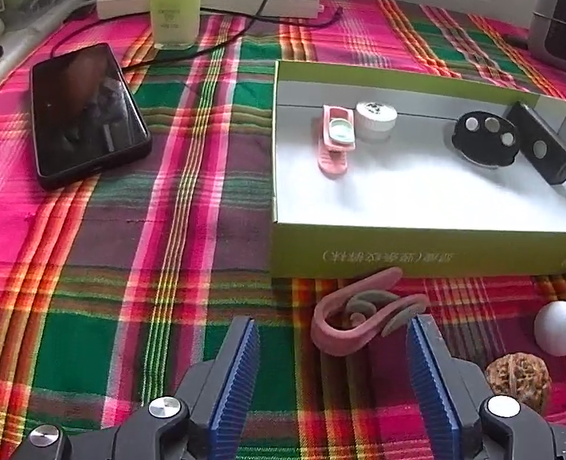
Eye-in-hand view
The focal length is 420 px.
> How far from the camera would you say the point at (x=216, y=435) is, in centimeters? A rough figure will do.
Around 8 cm.
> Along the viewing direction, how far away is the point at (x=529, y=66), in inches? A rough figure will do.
Around 16 in.
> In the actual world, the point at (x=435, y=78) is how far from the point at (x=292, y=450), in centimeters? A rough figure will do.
Around 24 cm.
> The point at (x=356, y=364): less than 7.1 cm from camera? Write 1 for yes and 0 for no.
0
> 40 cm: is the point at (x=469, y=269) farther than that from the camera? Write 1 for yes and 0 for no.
0
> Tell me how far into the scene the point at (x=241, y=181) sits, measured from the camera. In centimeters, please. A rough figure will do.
Around 23 cm.
